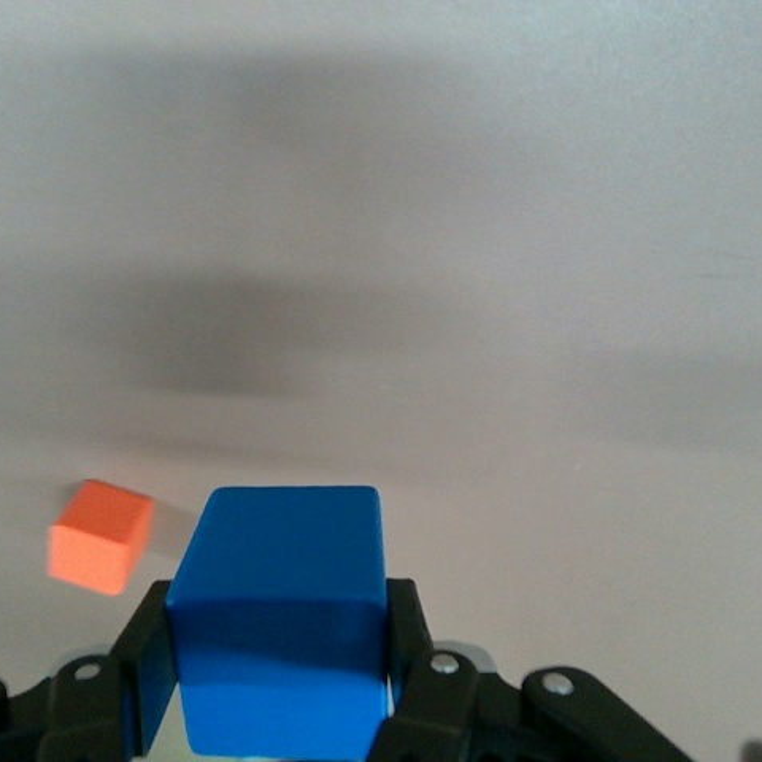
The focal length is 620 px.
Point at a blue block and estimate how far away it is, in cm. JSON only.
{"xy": [280, 607], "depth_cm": 13.2}
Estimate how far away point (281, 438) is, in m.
0.389
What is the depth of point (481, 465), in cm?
37.4
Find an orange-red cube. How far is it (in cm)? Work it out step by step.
Position in the image: (100, 538)
Edges: (83, 588), (115, 486)
Span in pixels = √((115 - 83)² + (588 - 486)²) = 107 px
Real span ≈ 7.0 cm
Depth = focal length × real span / span in pixels = 620 × 7.0 / 107 = 40.6 cm
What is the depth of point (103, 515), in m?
0.411
